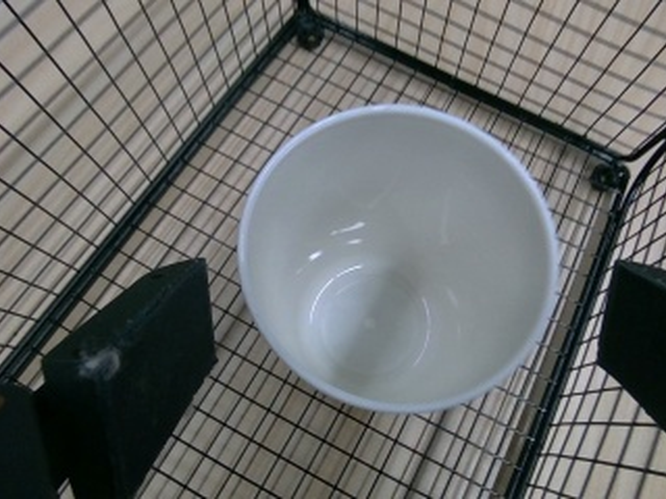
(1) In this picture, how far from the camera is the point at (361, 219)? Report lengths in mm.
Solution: 166 millimetres.
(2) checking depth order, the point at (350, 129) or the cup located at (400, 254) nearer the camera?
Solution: The point at (350, 129).
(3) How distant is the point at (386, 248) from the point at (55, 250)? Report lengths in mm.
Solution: 153 millimetres.
